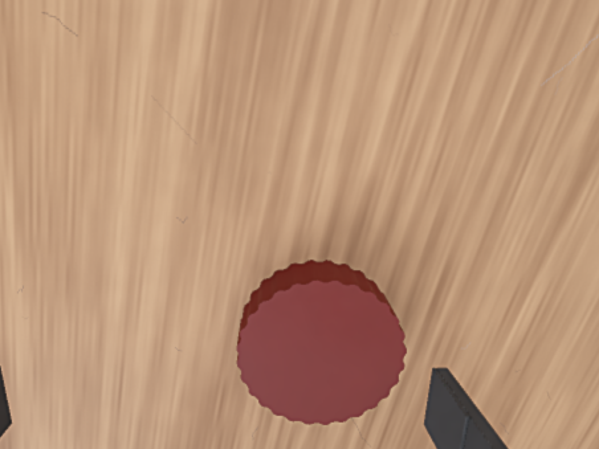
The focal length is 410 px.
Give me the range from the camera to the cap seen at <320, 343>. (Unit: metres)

0.126 m.

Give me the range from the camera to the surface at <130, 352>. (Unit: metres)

0.142 m.

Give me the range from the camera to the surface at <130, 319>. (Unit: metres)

0.138 m.

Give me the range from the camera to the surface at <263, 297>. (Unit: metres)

0.124 m.

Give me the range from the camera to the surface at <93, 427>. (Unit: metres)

0.150 m.

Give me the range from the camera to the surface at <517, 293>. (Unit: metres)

0.144 m.

